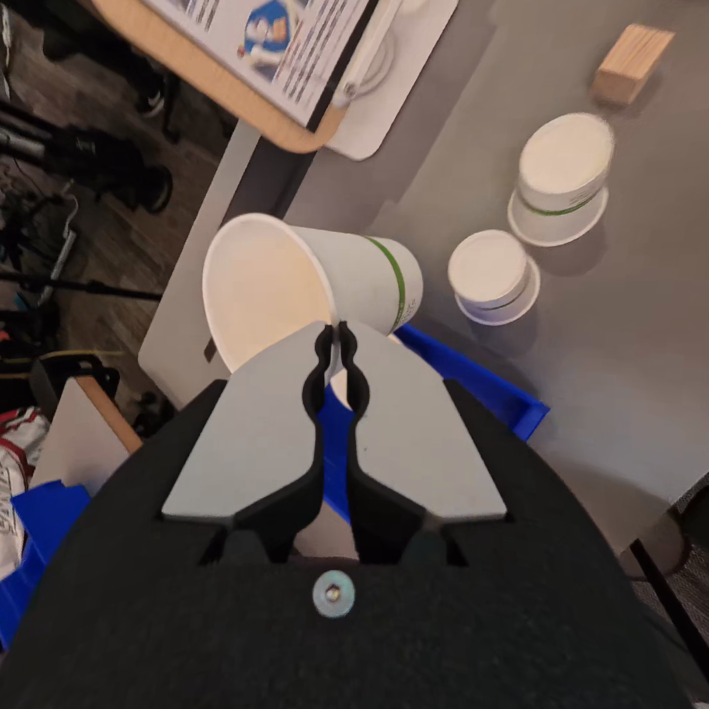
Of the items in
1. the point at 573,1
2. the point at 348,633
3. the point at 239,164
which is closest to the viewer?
the point at 348,633

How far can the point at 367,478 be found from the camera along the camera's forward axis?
70 mm

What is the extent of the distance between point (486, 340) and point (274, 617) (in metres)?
0.409

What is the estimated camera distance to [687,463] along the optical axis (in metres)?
0.344

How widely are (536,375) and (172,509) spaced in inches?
15.99

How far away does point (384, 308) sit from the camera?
0.178 meters

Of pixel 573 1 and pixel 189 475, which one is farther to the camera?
pixel 573 1

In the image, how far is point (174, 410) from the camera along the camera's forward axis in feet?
4.981

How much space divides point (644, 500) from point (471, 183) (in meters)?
0.379

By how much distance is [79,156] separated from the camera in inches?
61.03

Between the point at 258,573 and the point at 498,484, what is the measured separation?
4.6cm

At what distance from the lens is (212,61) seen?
0.301 meters

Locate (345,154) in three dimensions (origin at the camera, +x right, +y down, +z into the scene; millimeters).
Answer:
(-15, -282, 490)

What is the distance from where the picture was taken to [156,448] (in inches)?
2.90

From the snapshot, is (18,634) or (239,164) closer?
(18,634)

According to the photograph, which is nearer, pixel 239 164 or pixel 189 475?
pixel 189 475

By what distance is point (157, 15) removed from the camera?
0.272 meters

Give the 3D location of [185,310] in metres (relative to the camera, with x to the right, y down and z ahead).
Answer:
(-0.315, -0.082, 0.638)

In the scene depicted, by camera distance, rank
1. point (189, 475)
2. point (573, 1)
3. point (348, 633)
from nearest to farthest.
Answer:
point (348, 633) → point (189, 475) → point (573, 1)

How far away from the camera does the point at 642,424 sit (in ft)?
1.174

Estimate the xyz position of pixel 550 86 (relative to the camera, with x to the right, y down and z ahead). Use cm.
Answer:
(21.1, -29.0, 38.7)

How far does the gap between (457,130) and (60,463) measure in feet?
2.841

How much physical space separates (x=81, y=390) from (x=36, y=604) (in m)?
0.722
